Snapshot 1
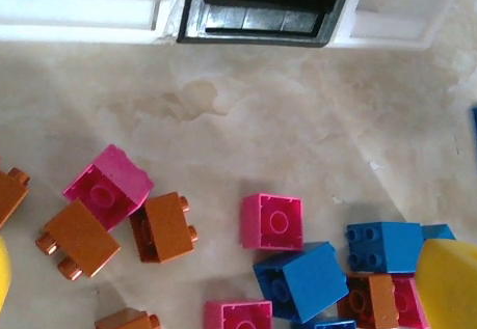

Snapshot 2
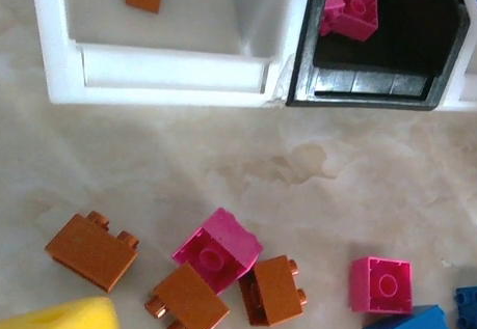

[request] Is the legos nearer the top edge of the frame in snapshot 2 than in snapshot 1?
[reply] no
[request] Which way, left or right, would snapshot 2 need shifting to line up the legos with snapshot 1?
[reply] left
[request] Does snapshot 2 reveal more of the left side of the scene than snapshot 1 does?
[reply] yes
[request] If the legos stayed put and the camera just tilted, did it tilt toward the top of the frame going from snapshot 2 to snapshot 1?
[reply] no
